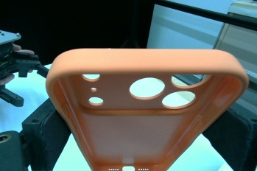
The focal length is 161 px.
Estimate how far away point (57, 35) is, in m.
1.133
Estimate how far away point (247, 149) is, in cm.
6.4
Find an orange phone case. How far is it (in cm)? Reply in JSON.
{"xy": [144, 110], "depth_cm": 8.1}
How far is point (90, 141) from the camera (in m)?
0.110
